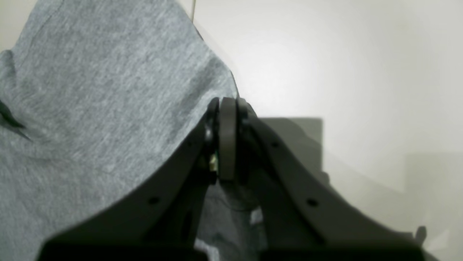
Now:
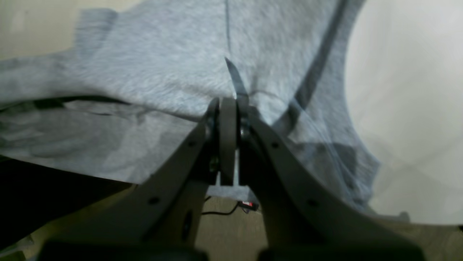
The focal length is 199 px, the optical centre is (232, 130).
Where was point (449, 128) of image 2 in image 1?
out of view
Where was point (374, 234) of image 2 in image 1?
on the gripper
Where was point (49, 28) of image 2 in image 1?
out of view
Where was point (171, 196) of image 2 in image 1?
on the gripper
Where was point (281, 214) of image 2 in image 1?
on the gripper
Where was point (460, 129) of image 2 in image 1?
out of view
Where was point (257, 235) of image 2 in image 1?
out of view
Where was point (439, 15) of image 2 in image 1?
out of view
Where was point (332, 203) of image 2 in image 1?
on the gripper
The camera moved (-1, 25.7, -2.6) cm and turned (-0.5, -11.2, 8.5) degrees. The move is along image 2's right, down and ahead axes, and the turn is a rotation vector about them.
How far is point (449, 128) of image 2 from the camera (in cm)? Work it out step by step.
Match in image 1: out of view, so can't triangulate
Estimated depth ≈ 13.9 cm
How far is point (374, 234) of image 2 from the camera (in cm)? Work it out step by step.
Match in image 1: it moves with the camera, so can't triangulate
Estimated depth ≈ 4.7 cm
